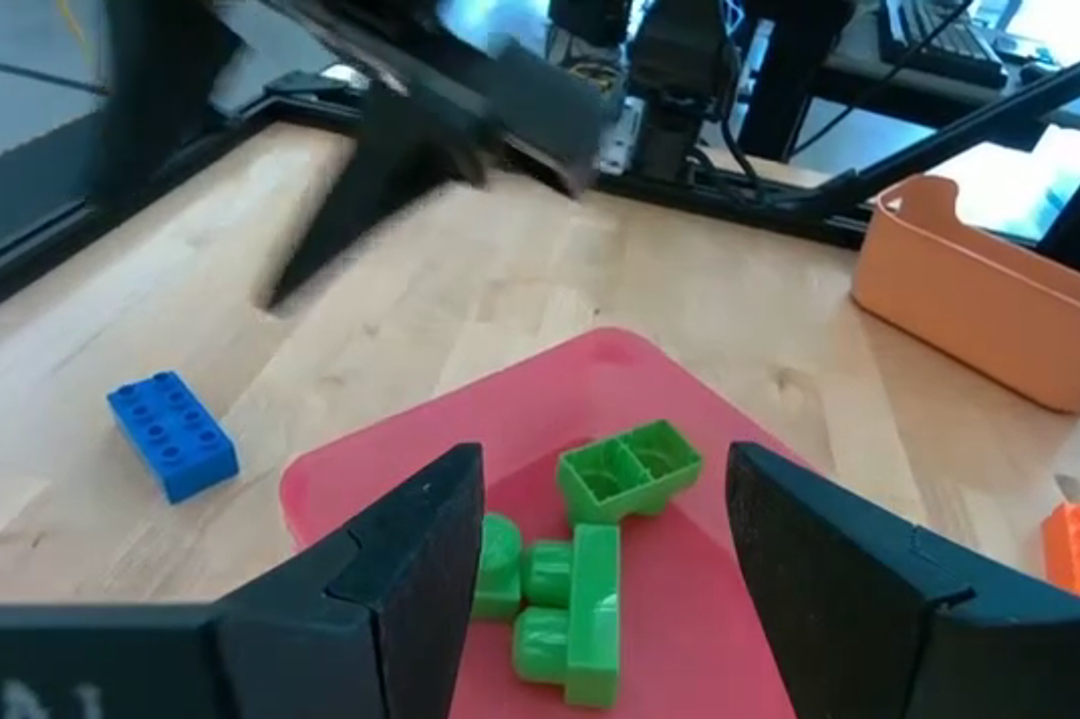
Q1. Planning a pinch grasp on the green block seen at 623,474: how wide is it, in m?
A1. 0.037 m

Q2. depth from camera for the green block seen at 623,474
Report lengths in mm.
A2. 296 mm

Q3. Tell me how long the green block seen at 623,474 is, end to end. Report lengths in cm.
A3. 6.8 cm

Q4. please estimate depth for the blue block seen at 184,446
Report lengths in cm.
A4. 29.0 cm

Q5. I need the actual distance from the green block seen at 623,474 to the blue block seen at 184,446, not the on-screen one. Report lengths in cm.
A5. 19.7 cm

